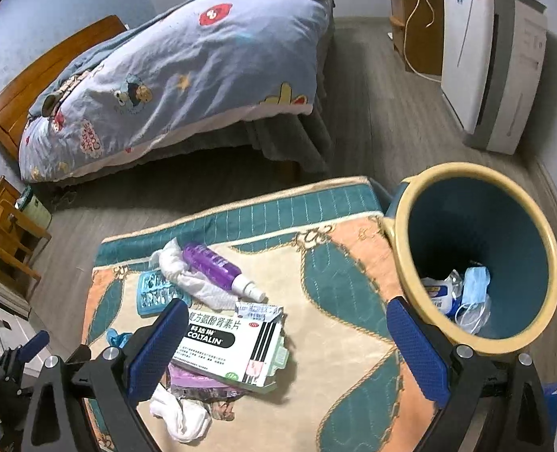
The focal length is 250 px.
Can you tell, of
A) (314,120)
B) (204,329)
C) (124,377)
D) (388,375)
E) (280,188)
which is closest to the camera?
(124,377)

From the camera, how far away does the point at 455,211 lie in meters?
0.32

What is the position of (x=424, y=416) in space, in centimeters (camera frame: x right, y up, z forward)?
(14.2, -18.6, 15.5)

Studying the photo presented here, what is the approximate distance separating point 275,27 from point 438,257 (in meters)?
0.50

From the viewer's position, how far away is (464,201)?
29.8 cm

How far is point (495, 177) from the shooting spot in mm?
249

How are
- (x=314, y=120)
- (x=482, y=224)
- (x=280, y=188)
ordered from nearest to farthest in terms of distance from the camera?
(x=482, y=224) < (x=314, y=120) < (x=280, y=188)

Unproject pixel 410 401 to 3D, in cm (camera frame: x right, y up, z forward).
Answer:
(12.8, -17.1, 17.0)

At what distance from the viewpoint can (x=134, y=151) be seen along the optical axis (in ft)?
2.04

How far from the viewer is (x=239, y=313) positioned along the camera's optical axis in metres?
0.27

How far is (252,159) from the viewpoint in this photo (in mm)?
797

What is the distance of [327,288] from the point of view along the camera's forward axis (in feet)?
0.87

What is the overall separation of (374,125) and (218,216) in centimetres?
68.0

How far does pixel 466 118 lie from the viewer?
1.906 feet

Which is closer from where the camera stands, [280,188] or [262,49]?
[262,49]

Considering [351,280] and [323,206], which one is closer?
[351,280]

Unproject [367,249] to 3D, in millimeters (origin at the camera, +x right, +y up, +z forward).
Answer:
(104, -27, 274)

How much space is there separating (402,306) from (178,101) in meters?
0.56

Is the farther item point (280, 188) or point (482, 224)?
point (280, 188)

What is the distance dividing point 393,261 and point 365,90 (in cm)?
95.7

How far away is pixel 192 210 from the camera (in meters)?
0.73

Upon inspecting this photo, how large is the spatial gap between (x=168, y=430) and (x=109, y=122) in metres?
0.79

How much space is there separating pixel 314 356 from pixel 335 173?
21.44 inches
